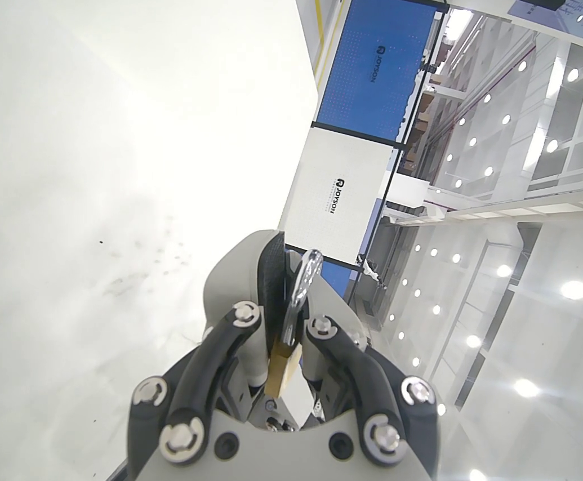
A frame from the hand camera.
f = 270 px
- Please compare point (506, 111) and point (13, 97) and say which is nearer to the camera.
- point (13, 97)
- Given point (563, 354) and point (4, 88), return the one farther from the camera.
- point (563, 354)
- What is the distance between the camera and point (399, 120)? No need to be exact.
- approximately 2.9 m
